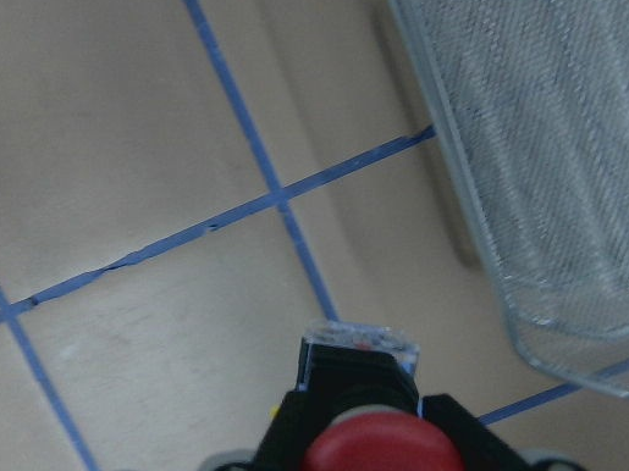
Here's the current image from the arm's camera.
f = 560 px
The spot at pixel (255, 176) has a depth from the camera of 17.0 in.
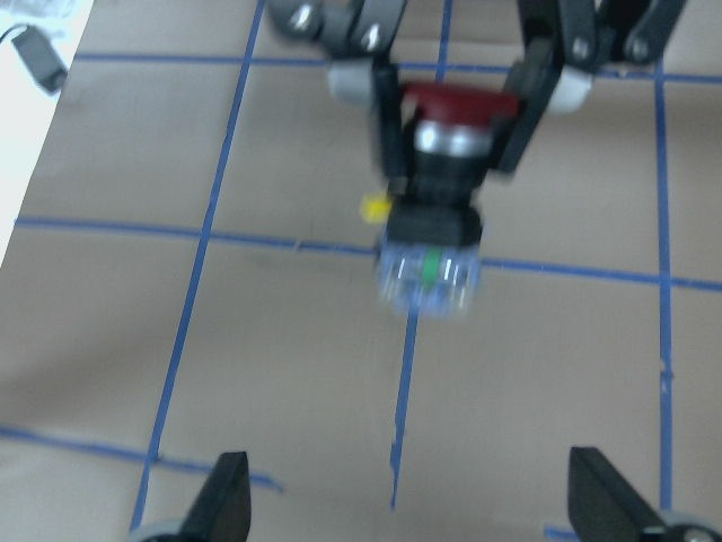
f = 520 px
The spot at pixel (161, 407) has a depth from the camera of 20.8 in.
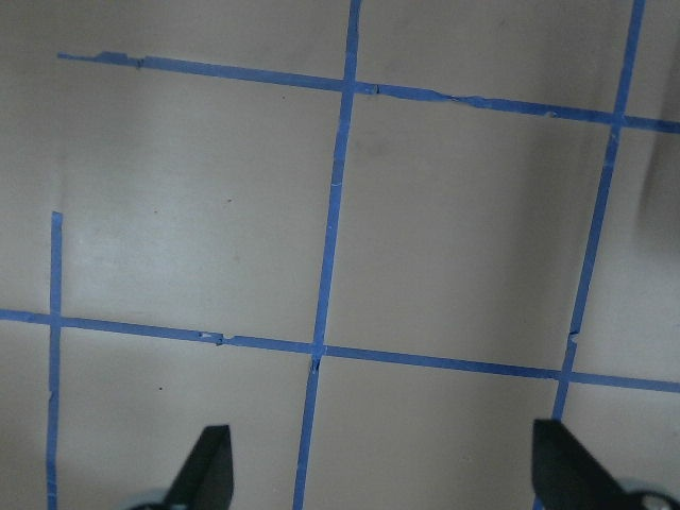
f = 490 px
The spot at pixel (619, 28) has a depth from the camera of 17.0 in.
